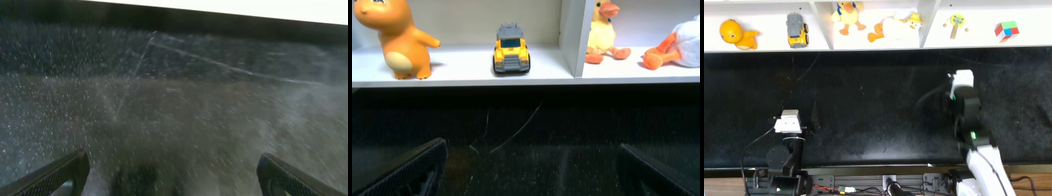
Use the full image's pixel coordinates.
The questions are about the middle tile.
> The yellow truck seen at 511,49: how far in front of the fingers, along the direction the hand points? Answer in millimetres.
218 mm
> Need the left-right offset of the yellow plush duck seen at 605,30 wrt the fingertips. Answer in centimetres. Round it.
14 cm right
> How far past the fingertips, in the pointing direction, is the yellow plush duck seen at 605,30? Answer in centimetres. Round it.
29 cm
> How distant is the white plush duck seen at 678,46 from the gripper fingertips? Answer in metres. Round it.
0.36 m
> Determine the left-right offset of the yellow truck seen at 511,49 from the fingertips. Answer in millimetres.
31 mm left
